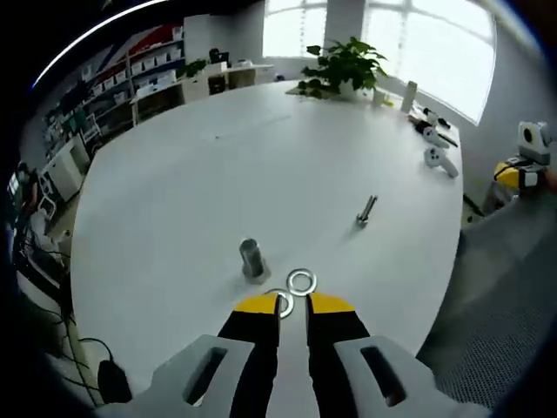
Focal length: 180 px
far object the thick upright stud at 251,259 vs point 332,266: point 332,266
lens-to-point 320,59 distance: 70.9 cm
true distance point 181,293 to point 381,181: 39.9 cm
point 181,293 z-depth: 18.5 cm
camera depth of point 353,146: 43.4 cm
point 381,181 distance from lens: 34.5 cm
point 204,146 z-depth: 40.7 cm
